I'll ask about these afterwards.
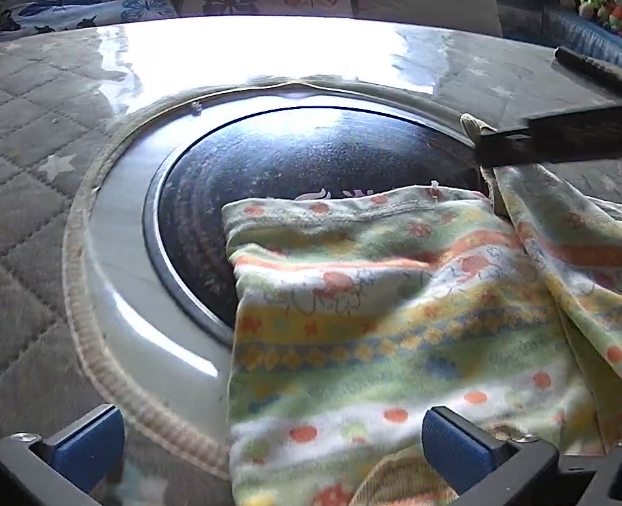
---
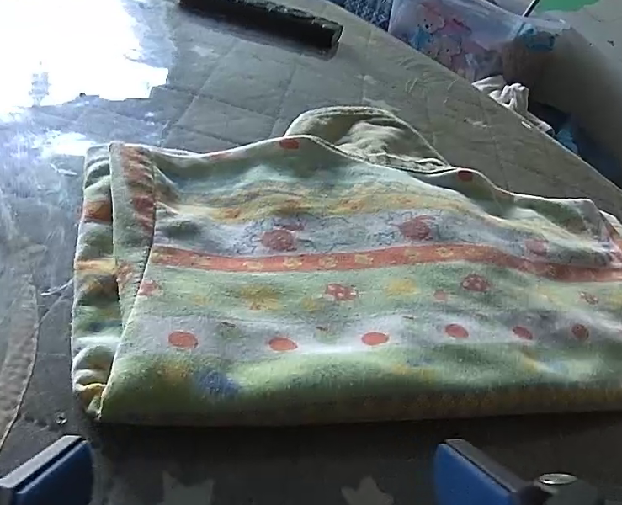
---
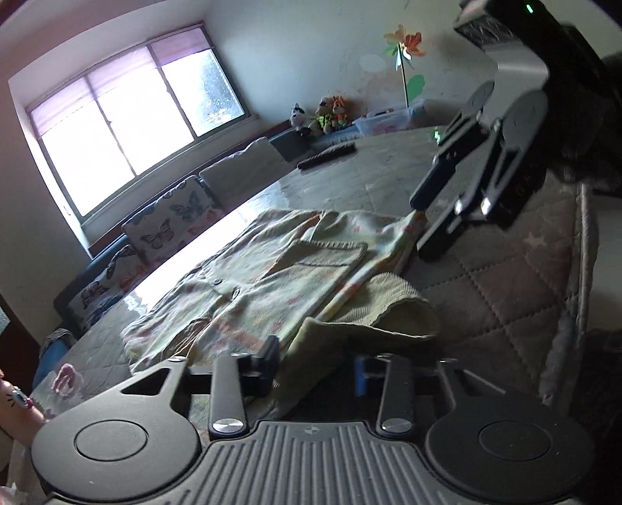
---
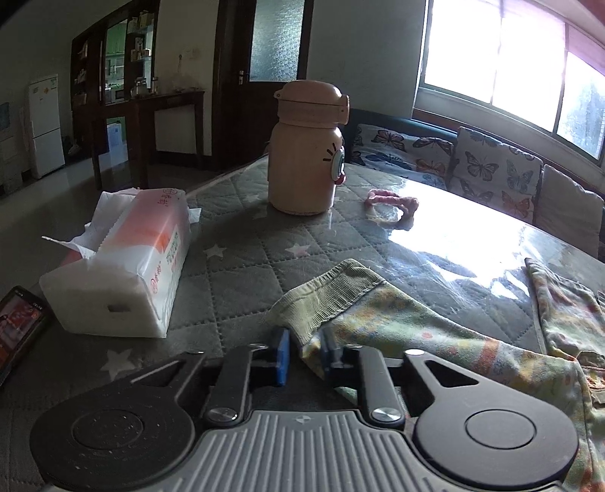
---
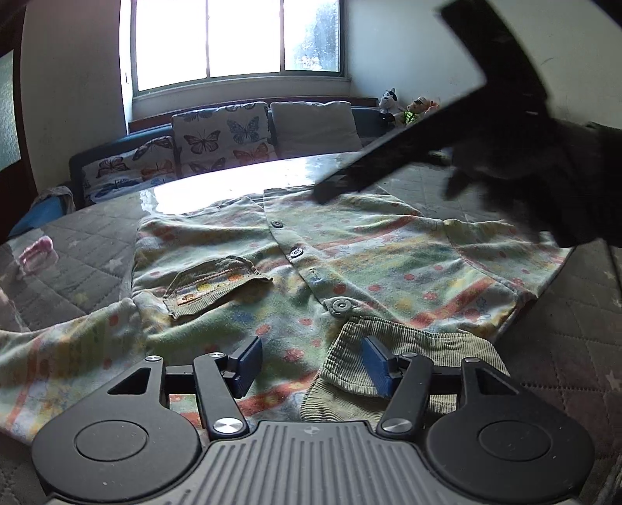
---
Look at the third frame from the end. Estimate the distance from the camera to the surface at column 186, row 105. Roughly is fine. 239 centimetres.
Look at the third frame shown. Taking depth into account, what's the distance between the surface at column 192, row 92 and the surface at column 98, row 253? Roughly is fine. 189 centimetres.
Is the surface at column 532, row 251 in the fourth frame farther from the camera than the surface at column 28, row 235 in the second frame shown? Yes.
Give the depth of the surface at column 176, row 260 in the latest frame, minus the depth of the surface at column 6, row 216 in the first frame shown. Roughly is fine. 4 centimetres.
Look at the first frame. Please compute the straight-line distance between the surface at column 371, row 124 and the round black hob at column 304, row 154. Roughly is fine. 7 centimetres.
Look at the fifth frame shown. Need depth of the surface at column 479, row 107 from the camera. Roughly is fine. 12 centimetres.
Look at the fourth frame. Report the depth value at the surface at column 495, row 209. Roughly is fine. 137 centimetres.
